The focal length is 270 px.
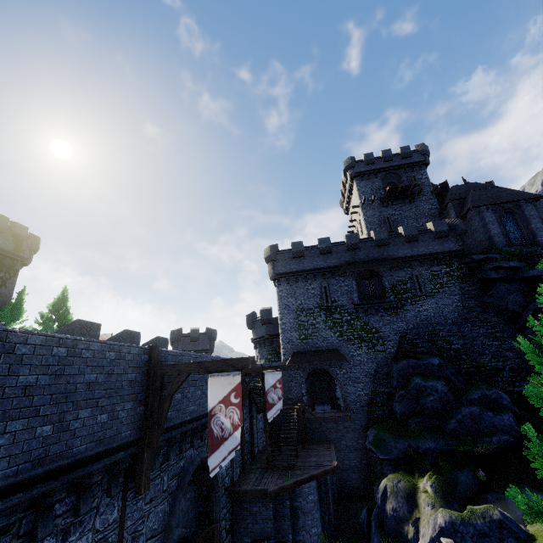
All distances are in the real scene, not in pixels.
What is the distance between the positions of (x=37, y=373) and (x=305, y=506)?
54.6 ft

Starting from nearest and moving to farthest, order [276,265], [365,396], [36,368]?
[36,368]
[365,396]
[276,265]

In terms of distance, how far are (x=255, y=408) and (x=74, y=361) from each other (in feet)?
65.2

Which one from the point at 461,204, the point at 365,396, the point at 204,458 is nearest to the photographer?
the point at 204,458

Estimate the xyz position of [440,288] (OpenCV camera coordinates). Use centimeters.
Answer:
(1694, 166, 2717)

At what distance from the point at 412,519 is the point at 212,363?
54.1 ft

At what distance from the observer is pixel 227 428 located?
818 centimetres

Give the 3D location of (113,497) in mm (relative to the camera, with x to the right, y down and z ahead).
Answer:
(-4285, 6122, 7352)

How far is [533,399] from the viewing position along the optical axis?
4.43 metres

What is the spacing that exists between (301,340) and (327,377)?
433cm

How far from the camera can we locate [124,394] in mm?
7570

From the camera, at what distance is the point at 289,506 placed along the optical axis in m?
15.3

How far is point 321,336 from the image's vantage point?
27.6 m

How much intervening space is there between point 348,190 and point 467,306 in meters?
24.5

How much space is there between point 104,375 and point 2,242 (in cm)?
3531

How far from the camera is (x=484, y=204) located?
28.6 m

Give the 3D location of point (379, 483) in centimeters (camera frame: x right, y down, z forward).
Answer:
(752, 1472, 1888)

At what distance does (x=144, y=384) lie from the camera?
848 centimetres

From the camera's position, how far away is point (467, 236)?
30812 mm

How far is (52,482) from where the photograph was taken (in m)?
5.43

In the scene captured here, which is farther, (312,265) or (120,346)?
(312,265)

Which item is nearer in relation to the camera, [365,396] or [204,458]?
[204,458]
